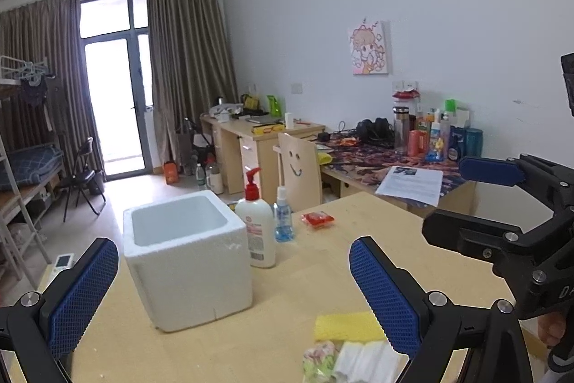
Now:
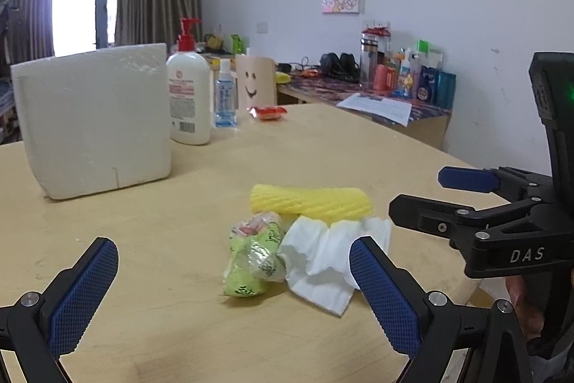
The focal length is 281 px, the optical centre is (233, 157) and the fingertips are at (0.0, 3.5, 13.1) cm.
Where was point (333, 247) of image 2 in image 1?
[364, 365]
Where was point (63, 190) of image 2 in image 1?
[172, 324]
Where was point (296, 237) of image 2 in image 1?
[342, 363]
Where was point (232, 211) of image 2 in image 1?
[301, 335]
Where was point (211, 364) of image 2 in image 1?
out of view
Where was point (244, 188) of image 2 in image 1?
[308, 314]
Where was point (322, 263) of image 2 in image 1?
[357, 377]
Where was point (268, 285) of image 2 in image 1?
out of view
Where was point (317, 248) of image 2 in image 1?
[354, 367]
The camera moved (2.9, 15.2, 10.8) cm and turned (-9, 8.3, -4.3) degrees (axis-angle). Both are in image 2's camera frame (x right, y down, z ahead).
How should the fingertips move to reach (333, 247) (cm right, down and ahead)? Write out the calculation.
In image 1: (364, 365)
Lens distortion: too large to triangulate
Estimated depth ≈ 19.0 cm
Right of the camera ≈ 7.4 cm
Down from the camera ≈ 6.6 cm
Offset = (right, down, depth) − fingertips = (7.4, 6.6, 19.0) − (0.0, 3.5, 13.1) = (7.4, 3.1, 5.9) cm
Is that point where the fingertips would close? no
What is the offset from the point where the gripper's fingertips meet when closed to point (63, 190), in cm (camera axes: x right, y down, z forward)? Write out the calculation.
In image 1: (172, 324)
Lens distortion: too large to triangulate
Estimated depth ≈ 27.6 cm
Right of the camera ≈ -19.2 cm
Down from the camera ≈ 3.7 cm
Offset = (right, down, depth) − fingertips = (-19.2, 3.7, 27.6) − (0.0, 3.5, 13.1) = (-19.2, 0.2, 14.5) cm
Is that point where the fingertips would close? no
